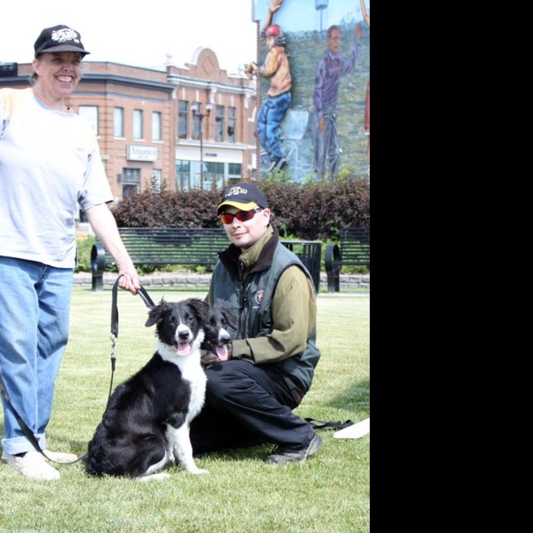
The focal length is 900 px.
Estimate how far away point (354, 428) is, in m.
6.066
